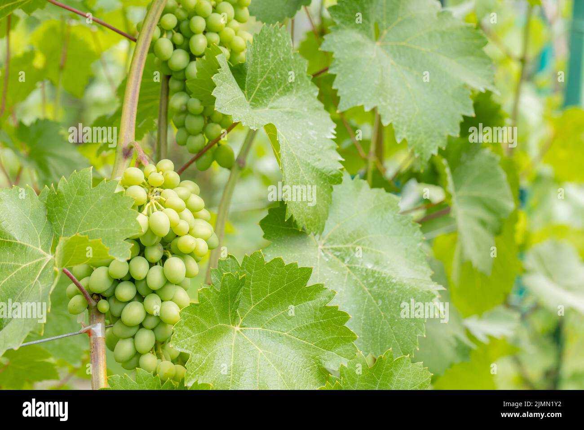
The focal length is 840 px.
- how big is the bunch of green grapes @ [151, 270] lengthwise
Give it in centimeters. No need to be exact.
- 14 cm
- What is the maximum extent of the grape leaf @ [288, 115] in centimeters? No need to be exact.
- 15 cm
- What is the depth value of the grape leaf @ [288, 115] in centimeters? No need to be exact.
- 65 cm
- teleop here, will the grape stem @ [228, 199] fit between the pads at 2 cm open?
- yes
